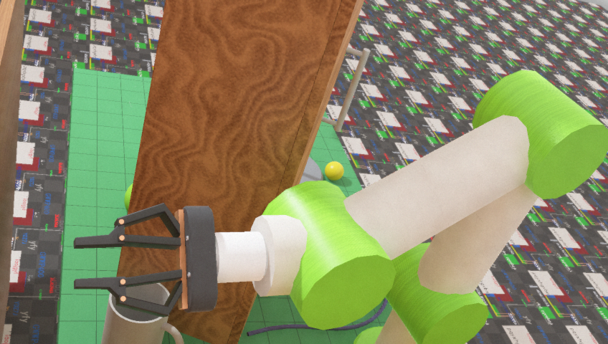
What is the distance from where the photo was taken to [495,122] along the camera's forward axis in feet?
2.454

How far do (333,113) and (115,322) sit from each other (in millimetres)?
2421

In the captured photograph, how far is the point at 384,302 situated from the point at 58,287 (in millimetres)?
1119

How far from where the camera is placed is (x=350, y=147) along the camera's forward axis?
296.0 cm

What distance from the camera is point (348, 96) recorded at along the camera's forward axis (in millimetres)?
1064

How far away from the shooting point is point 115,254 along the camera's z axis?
1.054 m

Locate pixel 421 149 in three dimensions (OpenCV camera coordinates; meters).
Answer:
(0.553, -0.107, 3.136)

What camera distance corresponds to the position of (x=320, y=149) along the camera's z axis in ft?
4.876

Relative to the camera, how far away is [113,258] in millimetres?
1045

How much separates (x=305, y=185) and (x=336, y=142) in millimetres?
844

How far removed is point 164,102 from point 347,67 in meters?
2.945

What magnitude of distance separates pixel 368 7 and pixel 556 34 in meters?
1.752

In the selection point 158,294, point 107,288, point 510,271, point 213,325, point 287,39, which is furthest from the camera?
point 510,271

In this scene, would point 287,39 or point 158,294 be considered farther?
point 158,294

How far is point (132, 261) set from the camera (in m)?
0.913

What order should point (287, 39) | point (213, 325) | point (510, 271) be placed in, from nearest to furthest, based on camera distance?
point (287, 39) → point (213, 325) → point (510, 271)

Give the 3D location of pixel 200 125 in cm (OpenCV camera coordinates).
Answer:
(-12.1, -5.4, 77.7)

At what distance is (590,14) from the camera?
20.232 feet

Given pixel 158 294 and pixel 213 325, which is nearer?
pixel 158 294

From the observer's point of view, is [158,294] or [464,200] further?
[158,294]

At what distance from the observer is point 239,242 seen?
640 millimetres

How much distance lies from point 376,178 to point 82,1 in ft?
5.840

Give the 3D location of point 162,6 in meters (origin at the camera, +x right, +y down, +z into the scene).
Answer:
(-0.768, -0.900, 3.606)
